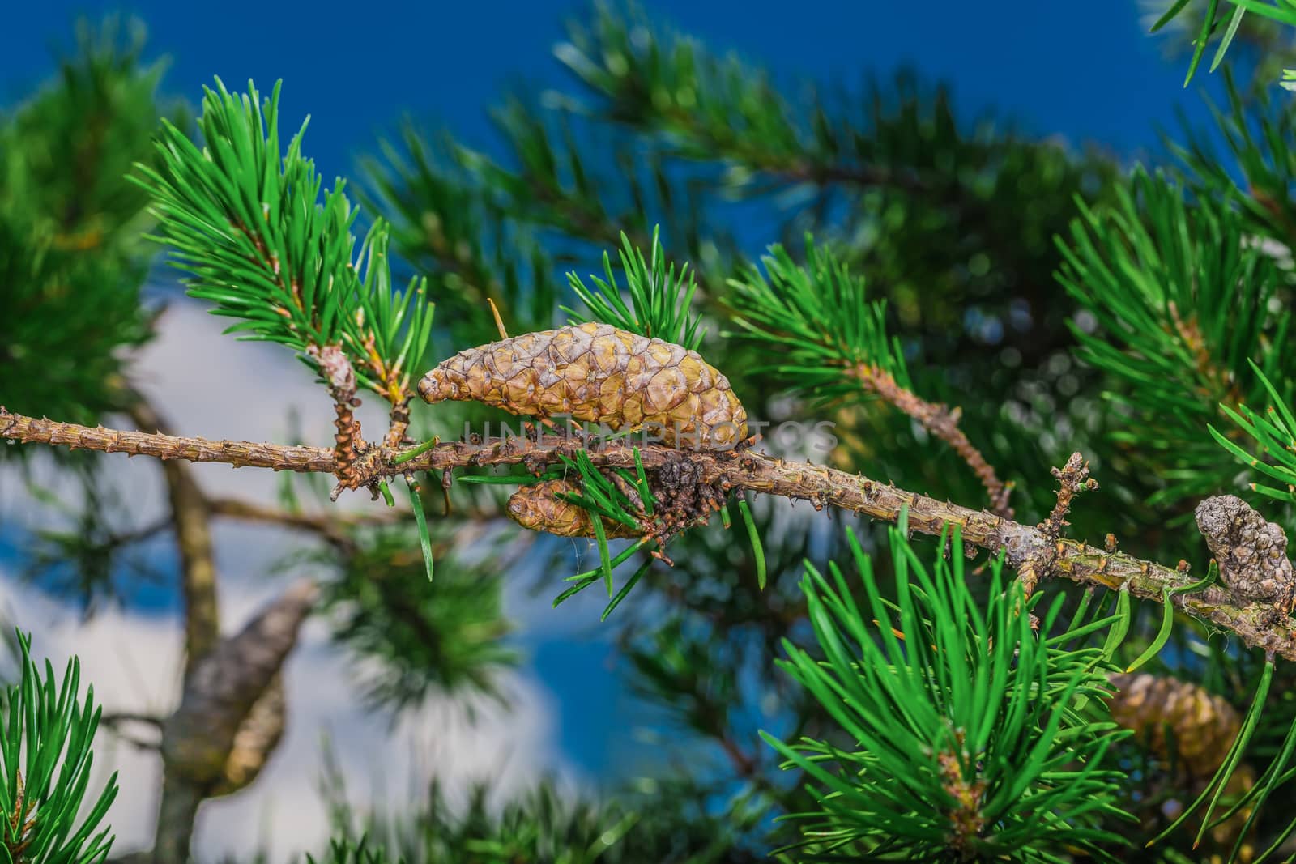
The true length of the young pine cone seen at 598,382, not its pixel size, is 47 mm.
